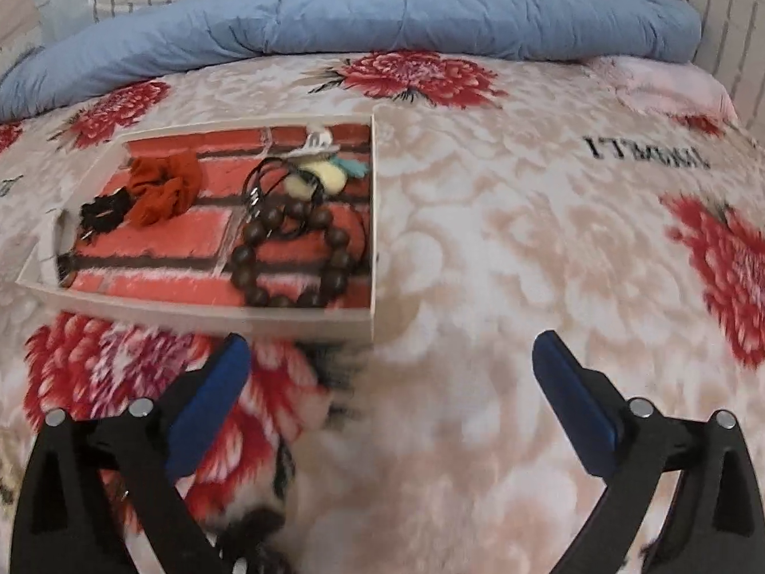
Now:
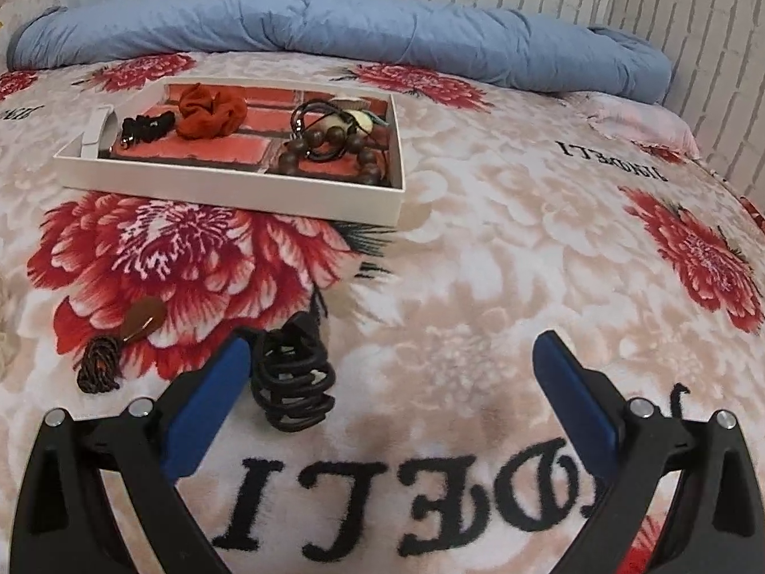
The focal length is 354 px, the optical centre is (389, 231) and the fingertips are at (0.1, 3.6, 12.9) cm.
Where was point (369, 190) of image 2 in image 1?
[328, 320]
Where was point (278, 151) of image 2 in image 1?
[237, 235]
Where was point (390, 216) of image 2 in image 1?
[363, 334]
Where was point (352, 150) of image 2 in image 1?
[318, 227]
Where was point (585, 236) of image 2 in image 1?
[616, 310]
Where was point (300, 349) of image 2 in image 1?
[252, 561]
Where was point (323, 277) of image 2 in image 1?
[288, 427]
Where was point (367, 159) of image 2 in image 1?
[336, 243]
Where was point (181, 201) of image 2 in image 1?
[139, 324]
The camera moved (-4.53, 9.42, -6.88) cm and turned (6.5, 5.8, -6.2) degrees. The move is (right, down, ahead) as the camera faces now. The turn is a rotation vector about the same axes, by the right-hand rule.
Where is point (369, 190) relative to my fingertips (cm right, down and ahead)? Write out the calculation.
Same point in image 1: (328, 320)
Lens distortion: small
Without the rotation = (328, 320) rotated by (-6.5, -5.8, 6.2) degrees = (275, 357)
Disparity in y = 357 - 190 = 167 px
Pixels from centre = 357 - 231 = 126 px
Depth = (focal length * move down - pixels from centre * move ahead) / disparity = (354 * 9.42 - 126 * (-6.88)) / 167 = (3334.68 - (-866.88)) / 167 = 4201.56 / 167 = 25.2 cm
Right of the camera = (x - centre x) * depth / focal length = (369 - 389) * 25.2 / 354 = -1.4 cm
Down from the camera = (y - centre y) * depth / focal length = (190 - 231) * 25.2 / 354 = -2.9 cm
From the fingertips = (right, down, depth) - fingertips = (-1.4, -2.9, 25.2) - (0.1, 3.6, 12.9) = (-1.5, -6.5, 12.3) cm
Between the fingers? no
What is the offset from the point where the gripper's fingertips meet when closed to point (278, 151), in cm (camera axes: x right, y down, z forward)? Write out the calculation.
Same point in image 1: (237, 235)
Lens distortion: small
Without the rotation = (237, 235) rotated by (-6.5, -5.8, 6.2) degrees = (190, 257)
Disparity in y = 257 - 151 = 106 px
Pixels from centre = 257 - 231 = 26 px
Depth = (focal length * move down - pixels from centre * move ahead) / disparity = (354 * 9.42 - 26 * (-6.88)) / 106 = (3334.68 - (-178.88)) / 106 = 3513.56 / 106 = 33.1 cm
Right of the camera ~ -10.9 cm
Down from the camera ~ -7.9 cm
From the fingertips = (right, down, depth) - fingertips = (-10.9, -7.9, 33.1) - (0.1, 3.6, 12.9) = (-11.0, -11.5, 20.2) cm
Between the fingers? no
